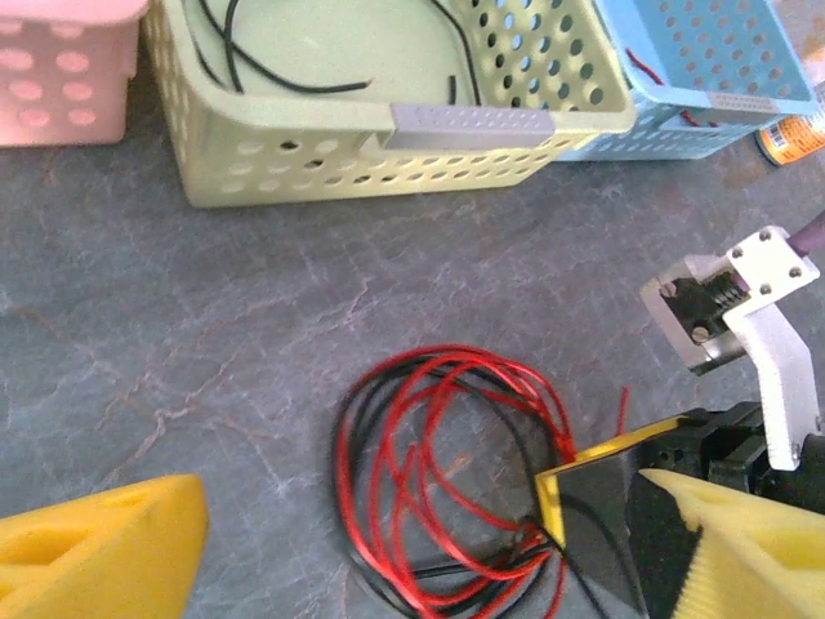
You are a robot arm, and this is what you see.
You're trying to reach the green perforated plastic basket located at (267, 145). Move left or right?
Left.
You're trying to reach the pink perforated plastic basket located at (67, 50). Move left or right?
Left.
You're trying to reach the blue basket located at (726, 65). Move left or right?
Right.
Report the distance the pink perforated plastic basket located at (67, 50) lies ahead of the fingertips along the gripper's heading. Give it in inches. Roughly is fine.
4 in.
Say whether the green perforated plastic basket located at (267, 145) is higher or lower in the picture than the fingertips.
Higher.
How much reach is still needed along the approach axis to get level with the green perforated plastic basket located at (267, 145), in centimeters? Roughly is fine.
11 cm.
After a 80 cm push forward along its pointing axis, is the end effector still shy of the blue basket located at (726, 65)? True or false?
False.
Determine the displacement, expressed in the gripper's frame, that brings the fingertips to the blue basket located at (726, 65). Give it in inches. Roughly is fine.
Right: 10 in; up: 3 in; forward: 15 in.
